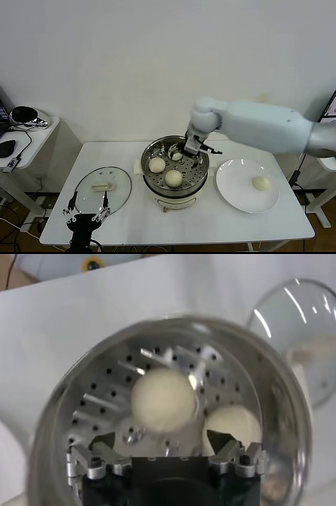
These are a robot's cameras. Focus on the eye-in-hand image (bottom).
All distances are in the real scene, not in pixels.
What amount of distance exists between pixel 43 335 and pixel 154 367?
0.721 feet

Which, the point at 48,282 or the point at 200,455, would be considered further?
the point at 48,282

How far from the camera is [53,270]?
81.7 centimetres

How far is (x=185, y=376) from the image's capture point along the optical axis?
28.7 centimetres

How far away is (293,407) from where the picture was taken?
0.264 metres

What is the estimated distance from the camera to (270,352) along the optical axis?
23.9cm

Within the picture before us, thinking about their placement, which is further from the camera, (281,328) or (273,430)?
(281,328)

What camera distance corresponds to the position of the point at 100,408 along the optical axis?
0.857ft

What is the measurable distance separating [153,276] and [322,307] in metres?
0.393

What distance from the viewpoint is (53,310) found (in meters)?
0.365

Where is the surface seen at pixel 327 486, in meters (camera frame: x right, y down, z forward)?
(0.401, 0.270, 0.587)

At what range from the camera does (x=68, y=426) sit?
24.8 centimetres

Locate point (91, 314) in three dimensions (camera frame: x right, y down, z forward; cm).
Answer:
(-13.2, -11.3, 38.4)

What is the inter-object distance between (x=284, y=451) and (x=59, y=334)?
377mm

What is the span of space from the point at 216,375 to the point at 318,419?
39.9cm

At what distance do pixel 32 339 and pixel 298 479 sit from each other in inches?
16.84

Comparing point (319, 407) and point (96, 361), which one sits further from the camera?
point (319, 407)

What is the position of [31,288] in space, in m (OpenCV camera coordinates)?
(-0.222, -0.149, 0.353)

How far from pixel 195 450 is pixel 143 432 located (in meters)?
0.076

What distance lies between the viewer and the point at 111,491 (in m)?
0.133

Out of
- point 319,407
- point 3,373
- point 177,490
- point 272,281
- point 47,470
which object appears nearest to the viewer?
point 177,490

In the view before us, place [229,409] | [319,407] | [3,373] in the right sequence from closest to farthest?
[229,409] < [3,373] < [319,407]

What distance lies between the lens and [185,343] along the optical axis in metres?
0.281
